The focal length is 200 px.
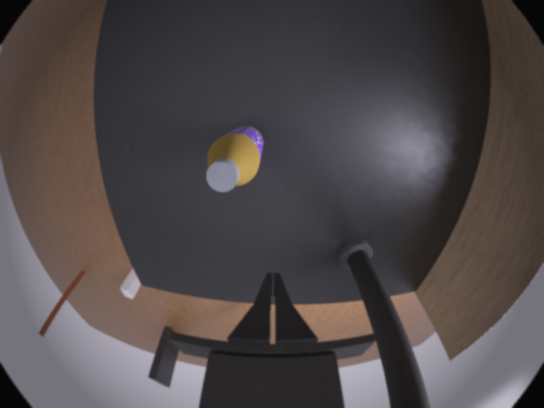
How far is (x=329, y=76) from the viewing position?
288 millimetres

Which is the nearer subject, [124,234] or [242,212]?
[242,212]

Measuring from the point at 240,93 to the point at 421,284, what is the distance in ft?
2.869

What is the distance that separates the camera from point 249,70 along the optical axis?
0.284 meters

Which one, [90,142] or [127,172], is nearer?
[127,172]

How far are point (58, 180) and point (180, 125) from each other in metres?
2.059

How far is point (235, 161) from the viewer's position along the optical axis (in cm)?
19.1

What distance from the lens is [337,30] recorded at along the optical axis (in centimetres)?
24.3

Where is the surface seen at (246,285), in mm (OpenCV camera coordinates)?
(-74, 232, 522)

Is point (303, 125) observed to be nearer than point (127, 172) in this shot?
Yes

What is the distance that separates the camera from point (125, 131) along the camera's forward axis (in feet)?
1.049

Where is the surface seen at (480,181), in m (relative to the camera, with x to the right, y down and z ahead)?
(0.633, -0.068, 0.345)

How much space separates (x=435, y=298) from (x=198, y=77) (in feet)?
3.125

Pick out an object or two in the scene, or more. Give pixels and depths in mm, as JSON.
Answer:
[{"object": "bottle", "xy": [236, 152], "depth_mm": 197}]

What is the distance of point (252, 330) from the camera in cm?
9.0

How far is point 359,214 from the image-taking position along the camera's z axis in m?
0.419

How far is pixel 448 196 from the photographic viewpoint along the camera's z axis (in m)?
0.399

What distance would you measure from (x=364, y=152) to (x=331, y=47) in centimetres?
21.6
